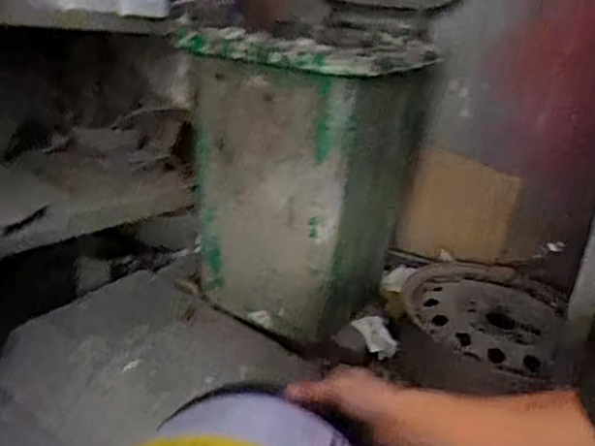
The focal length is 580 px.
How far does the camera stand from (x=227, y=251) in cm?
106.3

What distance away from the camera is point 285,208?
970mm

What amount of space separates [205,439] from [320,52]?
584 mm

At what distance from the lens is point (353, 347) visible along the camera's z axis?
3.491 feet

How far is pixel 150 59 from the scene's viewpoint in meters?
1.149

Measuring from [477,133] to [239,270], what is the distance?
513 millimetres

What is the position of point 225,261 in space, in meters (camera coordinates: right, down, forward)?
(-0.133, 0.070, 1.077)

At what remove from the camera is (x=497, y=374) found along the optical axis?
96.5cm

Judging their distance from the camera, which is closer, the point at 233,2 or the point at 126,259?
the point at 233,2

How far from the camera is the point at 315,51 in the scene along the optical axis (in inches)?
32.44

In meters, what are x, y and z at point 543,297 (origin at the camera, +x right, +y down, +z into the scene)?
(0.489, 0.147, 1.164)

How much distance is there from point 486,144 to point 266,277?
1.676 ft

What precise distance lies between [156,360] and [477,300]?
0.606m

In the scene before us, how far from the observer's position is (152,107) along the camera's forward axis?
126.7 centimetres

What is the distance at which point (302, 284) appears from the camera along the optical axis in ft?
3.477

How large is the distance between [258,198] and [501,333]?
49.0 cm

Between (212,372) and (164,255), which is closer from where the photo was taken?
(212,372)

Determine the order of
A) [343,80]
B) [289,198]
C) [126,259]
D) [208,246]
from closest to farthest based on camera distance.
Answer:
[343,80], [289,198], [208,246], [126,259]

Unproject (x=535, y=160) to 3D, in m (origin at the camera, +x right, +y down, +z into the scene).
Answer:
(0.481, -0.126, 1.183)

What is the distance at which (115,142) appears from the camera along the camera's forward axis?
1350 mm

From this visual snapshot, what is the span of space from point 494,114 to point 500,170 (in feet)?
0.775

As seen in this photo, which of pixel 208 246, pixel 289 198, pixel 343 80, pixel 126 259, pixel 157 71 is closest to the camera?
pixel 343 80
